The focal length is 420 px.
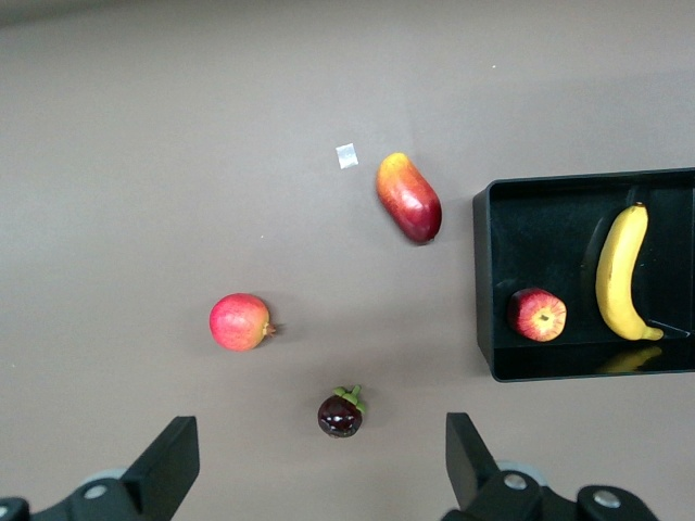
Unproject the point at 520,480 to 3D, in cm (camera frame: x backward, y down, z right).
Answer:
(-10.4, 5.3, 4.2)

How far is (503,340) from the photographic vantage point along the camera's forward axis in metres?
0.601

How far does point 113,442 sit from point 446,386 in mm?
510

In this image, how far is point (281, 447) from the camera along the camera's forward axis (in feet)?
2.061

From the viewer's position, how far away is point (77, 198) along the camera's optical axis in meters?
0.594

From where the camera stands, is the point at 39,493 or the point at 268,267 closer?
the point at 268,267

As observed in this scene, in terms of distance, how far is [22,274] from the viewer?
0.609m

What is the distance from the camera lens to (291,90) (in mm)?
567

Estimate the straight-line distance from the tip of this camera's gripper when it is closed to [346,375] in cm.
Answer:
45.8

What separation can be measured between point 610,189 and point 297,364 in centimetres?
50.3

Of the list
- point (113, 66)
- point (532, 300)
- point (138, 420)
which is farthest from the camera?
point (138, 420)

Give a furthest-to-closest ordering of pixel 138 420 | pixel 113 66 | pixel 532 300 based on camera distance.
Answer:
pixel 138 420, pixel 113 66, pixel 532 300

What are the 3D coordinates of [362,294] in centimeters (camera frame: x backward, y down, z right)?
(-59.8, 4.2, 1.6)

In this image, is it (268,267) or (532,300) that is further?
(268,267)

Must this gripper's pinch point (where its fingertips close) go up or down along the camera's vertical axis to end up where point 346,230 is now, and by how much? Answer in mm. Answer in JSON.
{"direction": "up", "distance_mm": 111}

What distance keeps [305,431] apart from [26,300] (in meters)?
0.454

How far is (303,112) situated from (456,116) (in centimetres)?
20.7

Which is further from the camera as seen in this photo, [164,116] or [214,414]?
[214,414]

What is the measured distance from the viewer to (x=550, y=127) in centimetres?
56.6

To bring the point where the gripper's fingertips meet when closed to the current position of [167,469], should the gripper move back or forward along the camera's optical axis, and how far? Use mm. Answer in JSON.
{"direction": "back", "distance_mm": 39}

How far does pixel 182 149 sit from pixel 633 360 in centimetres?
65.8

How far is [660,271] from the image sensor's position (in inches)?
23.08

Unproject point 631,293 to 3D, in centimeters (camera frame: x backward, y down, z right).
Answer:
(-59.1, 4.0, 39.7)

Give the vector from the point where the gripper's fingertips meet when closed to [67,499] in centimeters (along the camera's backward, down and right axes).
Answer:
(6.2, -0.5, -5.9)

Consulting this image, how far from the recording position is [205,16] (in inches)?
22.03

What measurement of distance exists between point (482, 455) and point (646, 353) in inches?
22.08

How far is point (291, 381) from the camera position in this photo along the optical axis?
0.616m
